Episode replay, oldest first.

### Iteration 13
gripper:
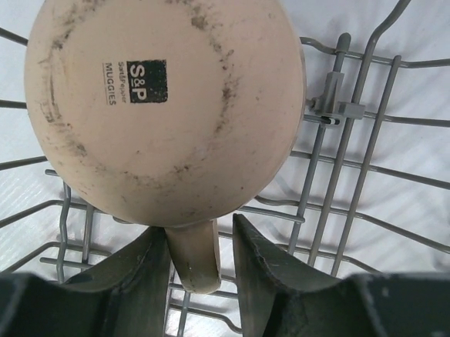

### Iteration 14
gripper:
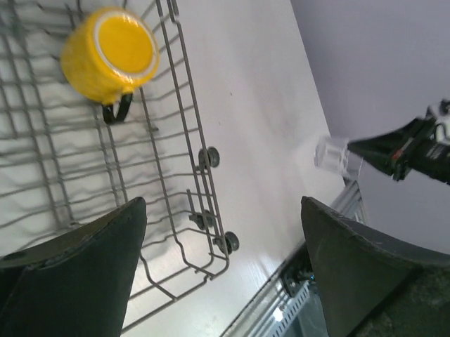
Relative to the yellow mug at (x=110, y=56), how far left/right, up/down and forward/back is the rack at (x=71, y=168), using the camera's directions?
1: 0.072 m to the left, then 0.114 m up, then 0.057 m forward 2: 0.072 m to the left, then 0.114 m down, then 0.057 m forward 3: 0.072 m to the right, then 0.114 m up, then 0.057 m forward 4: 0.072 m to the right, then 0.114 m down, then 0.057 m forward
2: 0.072 m to the left, then 0.114 m down, then 0.057 m forward
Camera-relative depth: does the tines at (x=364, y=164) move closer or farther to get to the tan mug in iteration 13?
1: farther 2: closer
2: closer
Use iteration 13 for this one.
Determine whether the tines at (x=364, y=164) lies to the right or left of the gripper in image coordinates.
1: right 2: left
1: right
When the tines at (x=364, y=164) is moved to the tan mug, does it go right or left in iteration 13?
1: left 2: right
1: left
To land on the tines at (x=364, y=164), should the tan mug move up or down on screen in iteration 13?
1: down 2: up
1: down
